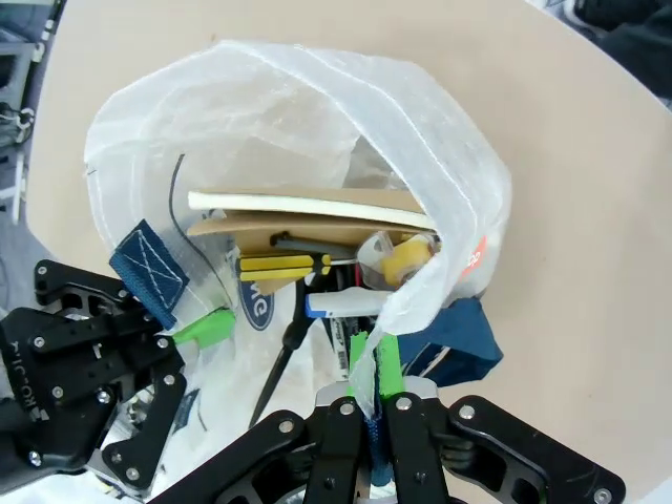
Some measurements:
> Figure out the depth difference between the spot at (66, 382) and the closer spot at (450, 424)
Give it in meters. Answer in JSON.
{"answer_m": 0.048}
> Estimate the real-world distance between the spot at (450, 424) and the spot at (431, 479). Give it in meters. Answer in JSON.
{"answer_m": 0.022}
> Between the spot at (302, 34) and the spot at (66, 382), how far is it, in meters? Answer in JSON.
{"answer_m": 0.362}
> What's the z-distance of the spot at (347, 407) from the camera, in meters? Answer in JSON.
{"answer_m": 0.099}
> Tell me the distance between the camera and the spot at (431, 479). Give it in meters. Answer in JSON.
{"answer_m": 0.070}
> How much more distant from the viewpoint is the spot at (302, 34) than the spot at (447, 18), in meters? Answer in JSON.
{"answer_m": 0.049}
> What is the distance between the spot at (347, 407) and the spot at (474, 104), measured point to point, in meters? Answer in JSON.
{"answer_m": 0.303}
